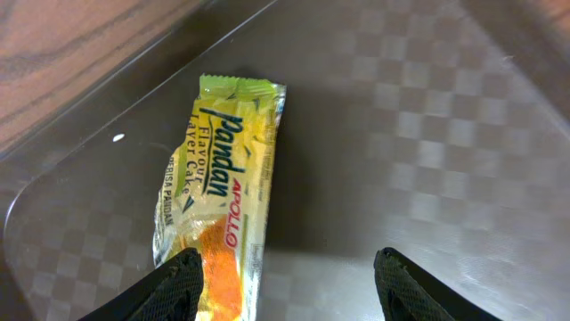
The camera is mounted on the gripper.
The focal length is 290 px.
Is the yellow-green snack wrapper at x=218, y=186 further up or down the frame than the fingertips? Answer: up
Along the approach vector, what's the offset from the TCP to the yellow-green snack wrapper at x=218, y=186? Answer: 3 centimetres
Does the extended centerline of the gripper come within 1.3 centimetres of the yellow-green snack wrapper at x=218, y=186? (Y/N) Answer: N
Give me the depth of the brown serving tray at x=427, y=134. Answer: 14 centimetres
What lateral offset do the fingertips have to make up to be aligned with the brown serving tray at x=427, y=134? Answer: 7 centimetres to the right
